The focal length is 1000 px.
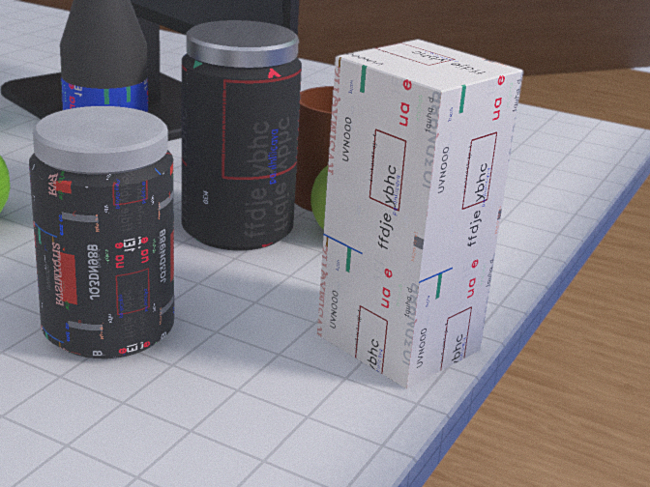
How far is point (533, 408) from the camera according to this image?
222.7 cm

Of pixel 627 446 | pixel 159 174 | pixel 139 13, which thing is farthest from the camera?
pixel 627 446

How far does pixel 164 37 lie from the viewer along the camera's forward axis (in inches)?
49.13

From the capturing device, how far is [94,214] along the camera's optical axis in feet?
1.761

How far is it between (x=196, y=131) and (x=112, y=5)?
0.101 metres

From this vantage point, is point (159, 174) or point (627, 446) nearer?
point (159, 174)

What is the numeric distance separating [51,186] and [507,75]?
252 millimetres

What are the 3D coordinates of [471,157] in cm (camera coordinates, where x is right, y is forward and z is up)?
(7.9, 53.6, 4.6)

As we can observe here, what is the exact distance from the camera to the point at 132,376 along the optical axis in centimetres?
57.0

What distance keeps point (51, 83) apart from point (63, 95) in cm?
34.5

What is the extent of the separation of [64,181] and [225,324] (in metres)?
0.151

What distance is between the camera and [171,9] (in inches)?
34.40

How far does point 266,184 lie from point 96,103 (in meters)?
0.130

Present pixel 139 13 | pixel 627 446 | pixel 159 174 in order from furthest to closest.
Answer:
1. pixel 627 446
2. pixel 139 13
3. pixel 159 174

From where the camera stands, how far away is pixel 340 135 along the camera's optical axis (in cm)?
55.9

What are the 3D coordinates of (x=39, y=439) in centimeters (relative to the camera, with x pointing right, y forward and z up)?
(-14.8, 51.3, -10.2)

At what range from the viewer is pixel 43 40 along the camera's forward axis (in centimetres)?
120.4

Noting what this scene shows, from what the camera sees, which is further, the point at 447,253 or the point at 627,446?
the point at 627,446

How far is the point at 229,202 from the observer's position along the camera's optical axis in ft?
2.294

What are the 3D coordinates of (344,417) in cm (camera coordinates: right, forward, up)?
(1.1, 54.7, -9.6)

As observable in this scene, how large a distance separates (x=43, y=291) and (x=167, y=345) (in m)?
0.081

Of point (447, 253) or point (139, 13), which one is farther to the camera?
point (139, 13)

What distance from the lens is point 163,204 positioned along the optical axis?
561mm
